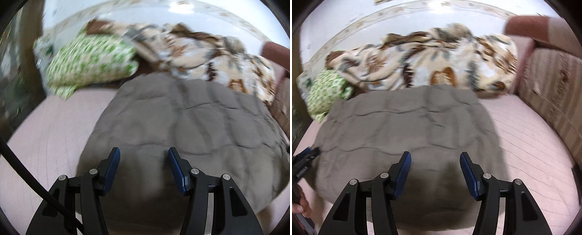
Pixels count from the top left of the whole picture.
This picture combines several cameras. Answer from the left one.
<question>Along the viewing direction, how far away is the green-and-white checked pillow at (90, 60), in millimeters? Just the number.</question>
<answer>327</answer>
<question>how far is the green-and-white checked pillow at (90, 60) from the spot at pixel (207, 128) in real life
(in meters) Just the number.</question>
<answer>0.410</answer>
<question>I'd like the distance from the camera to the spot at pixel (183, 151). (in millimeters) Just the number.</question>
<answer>131</answer>
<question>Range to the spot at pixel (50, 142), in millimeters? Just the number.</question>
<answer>231</answer>
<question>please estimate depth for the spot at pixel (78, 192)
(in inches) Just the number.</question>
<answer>2.4</answer>
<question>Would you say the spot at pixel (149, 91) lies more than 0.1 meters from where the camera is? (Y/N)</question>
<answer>Y</answer>
